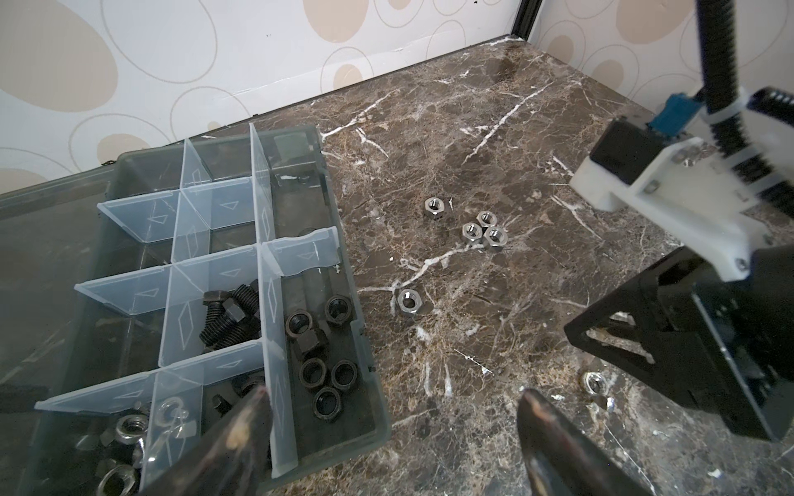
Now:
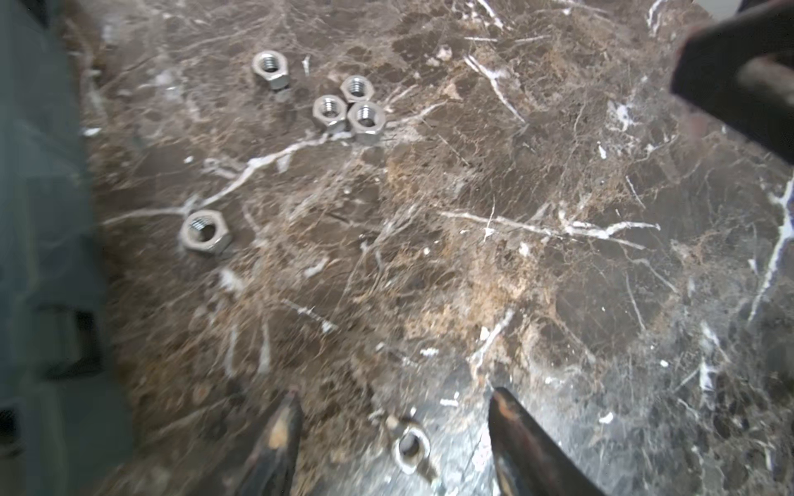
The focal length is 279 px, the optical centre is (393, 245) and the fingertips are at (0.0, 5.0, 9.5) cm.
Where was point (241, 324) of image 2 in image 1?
[431, 362]
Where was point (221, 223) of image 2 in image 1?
[419, 297]
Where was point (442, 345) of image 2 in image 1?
[566, 393]
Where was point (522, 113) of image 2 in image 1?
[598, 233]
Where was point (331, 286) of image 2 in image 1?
[483, 343]
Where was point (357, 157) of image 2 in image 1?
[489, 260]
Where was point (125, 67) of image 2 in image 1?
[354, 206]
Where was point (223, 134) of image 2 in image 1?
[409, 244]
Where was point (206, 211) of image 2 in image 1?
[407, 289]
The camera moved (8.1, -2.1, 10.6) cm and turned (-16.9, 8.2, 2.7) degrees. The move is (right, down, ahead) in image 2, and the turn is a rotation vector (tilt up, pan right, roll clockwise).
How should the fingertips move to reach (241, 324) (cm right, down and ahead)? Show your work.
In image 1: (431, 362)
Lens distortion: small
With the camera's turn undone = (431, 362) rotated by (16.9, -8.2, -2.7) degrees = (392, 272)
Shift in x = 392 - 241 = 151 px
Pixels from centre = 392 - 393 = -1 px
Depth = (focal length · move right - pixels from centre · move ahead) / shift = (279 · 8.1 - (-1) · 10.6) / 151 = (2259.9 - (-10.6)) / 151 = 2270.5 / 151 = 15.0 cm
Right of the camera ≈ -8.2 cm
Down from the camera ≈ 4.0 cm
Offset = (right, down, depth) - fingertips = (-8.2, 4.0, 15.0) - (0.0, 5.0, 9.5) = (-8.2, -1.0, 5.5) cm
Between the fingers? no
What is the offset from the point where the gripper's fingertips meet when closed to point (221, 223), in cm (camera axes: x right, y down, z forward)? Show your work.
In image 1: (419, 297)
Lens distortion: small
With the camera's turn undone = (419, 297) rotated by (16.9, -8.2, -2.7) degrees = (379, 214)
Shift in x = 379 - 221 = 158 px
Pixels from centre = 379 - 393 = -14 px
Depth = (focal length · move right - pixels from centre · move ahead) / shift = (279 · 8.1 - (-14) · 10.6) / 158 = (2259.9 - (-148.4)) / 158 = 2408.3 / 158 = 15.2 cm
Right of the camera = (x - centre x) · depth / focal length = (221 - 393) · 15.2 / 279 = -9.4 cm
Down from the camera = (y - centre y) · depth / focal length = (223 - 245) · 15.2 / 279 = -1.2 cm
Offset = (right, down, depth) - fingertips = (-9.4, -1.2, 15.2) - (0.0, 5.0, 9.5) = (-9.4, -6.2, 5.7) cm
Between the fingers? no
